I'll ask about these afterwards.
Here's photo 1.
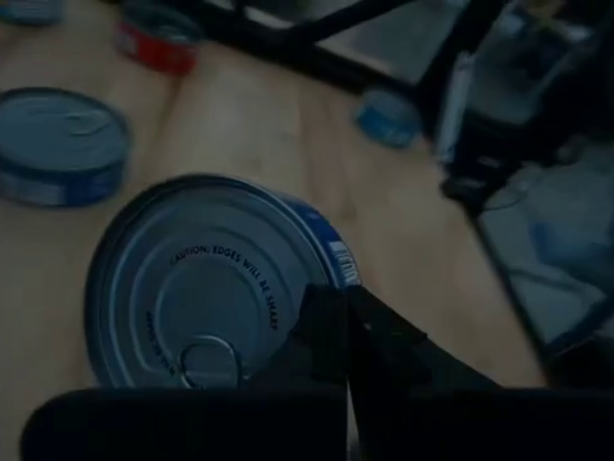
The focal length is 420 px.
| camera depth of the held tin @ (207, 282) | 4.6 in |
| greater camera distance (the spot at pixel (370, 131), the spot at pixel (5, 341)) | the spot at pixel (370, 131) |
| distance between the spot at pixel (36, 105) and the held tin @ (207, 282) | 8.9 in |
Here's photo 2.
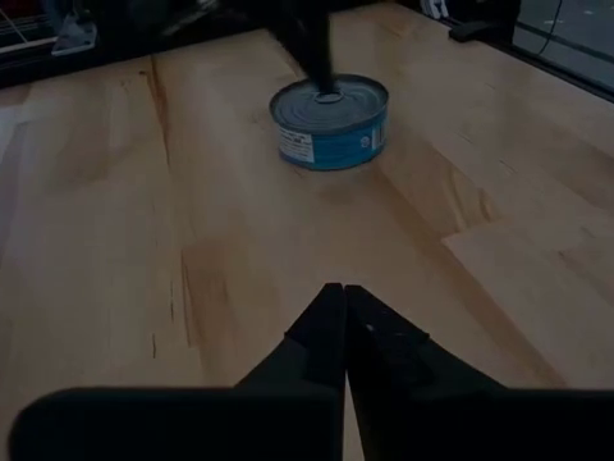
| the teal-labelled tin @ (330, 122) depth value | 10.9 in |
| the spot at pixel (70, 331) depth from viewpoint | 8.3 in |
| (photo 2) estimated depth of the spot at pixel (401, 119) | 13.0 in |
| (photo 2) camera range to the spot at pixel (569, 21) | 96.5 in |
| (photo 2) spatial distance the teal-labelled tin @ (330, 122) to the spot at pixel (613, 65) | 93.6 in |
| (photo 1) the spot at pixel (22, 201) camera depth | 9.8 in |
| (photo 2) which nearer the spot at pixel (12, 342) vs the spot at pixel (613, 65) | the spot at pixel (12, 342) |
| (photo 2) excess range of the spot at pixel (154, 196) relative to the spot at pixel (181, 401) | 10.1 in |
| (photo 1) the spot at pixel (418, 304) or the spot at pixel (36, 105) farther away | the spot at pixel (418, 304) |
